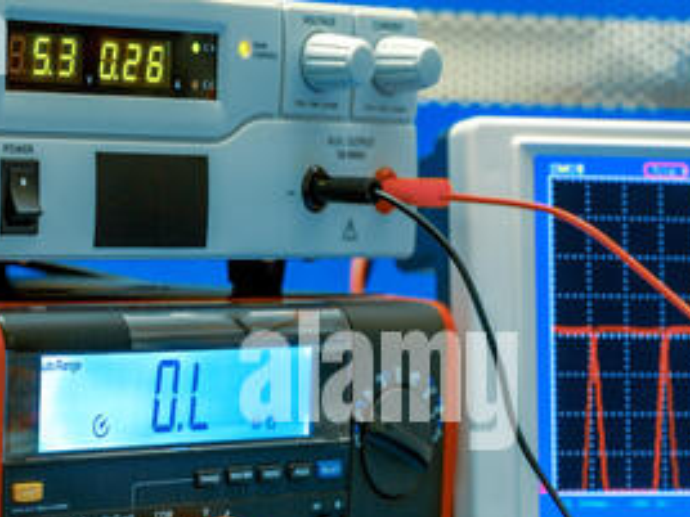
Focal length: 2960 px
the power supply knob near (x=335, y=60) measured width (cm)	2
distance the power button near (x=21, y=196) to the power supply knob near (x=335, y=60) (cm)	15
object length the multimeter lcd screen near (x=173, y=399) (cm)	11
